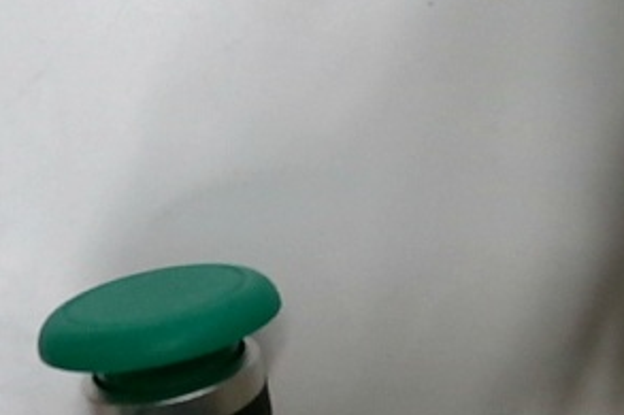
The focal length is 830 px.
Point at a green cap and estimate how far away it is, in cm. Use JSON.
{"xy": [162, 330], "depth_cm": 12.7}
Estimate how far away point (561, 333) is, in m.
0.17
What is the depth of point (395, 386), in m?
0.17
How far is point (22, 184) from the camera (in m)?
0.16
